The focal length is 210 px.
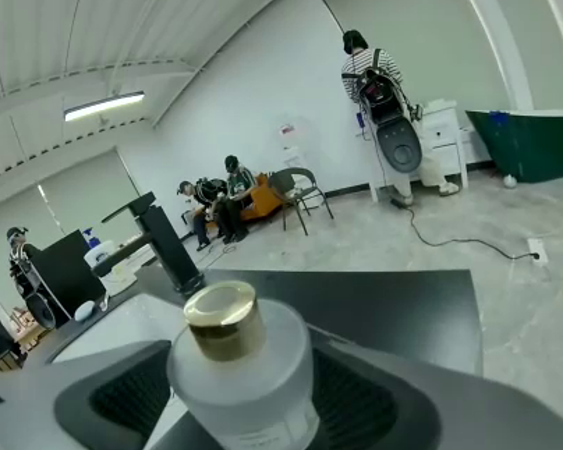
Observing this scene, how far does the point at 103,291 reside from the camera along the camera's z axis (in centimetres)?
92.8

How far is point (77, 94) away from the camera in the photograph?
5.227ft

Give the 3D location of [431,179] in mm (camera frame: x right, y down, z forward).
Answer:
(1394, -433, 1803)

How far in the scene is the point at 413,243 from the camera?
4.589ft

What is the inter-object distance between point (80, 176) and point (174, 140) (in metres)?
2.00

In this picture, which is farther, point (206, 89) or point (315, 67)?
point (206, 89)

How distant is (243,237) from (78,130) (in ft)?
11.23

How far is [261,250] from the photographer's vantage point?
2.28m

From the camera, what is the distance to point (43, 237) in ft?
7.21

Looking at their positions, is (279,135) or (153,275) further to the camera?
(279,135)

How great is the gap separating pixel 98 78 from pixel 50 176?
2.29 m

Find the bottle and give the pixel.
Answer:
(244, 375)

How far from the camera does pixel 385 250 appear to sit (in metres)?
1.46

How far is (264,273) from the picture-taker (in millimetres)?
287

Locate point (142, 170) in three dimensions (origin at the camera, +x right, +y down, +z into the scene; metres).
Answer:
(-2.802, -1.183, 3.684)

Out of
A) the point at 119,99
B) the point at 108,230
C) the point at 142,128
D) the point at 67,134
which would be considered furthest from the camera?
the point at 142,128

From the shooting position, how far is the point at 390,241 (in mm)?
1524

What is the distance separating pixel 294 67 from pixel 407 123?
1638mm
